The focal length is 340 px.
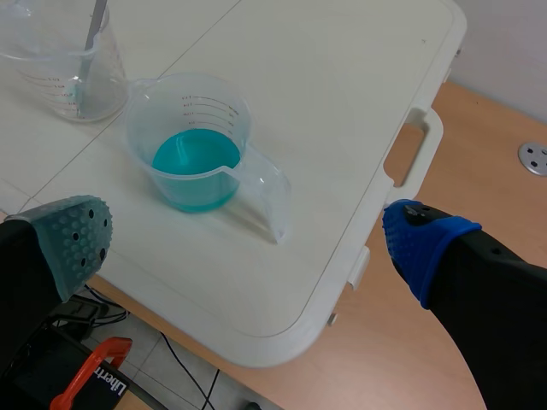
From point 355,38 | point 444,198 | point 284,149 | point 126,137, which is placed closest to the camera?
point 126,137

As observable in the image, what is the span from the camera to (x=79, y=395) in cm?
41.4

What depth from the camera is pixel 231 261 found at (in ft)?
0.987

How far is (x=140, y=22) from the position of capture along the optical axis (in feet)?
1.329

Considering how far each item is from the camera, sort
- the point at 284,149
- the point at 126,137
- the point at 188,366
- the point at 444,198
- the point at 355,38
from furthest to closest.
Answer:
the point at 188,366
the point at 444,198
the point at 355,38
the point at 284,149
the point at 126,137

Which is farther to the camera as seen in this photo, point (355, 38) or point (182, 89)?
point (355, 38)

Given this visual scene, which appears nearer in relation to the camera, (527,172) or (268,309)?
(268,309)

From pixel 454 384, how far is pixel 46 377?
1.771ft

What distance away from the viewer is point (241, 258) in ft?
0.996

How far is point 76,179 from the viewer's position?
12.39 inches

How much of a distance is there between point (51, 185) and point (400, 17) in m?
0.483

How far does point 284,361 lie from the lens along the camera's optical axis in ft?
0.890

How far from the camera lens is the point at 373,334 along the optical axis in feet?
1.579

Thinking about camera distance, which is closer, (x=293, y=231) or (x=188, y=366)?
(x=293, y=231)

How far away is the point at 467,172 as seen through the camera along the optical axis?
63.6 centimetres

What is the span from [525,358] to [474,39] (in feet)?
2.456

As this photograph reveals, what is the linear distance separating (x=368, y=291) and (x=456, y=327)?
0.443 m

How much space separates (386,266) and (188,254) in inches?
13.27

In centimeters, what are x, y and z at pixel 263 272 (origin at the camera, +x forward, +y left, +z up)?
(30.1, 1.3, -6.2)

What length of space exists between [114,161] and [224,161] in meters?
0.110

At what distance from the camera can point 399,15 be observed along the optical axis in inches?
18.45

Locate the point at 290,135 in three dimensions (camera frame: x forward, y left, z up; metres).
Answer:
(0.365, -0.013, 0.074)

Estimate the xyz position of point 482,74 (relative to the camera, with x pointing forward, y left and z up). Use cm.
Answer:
(68.7, -42.5, 26.7)
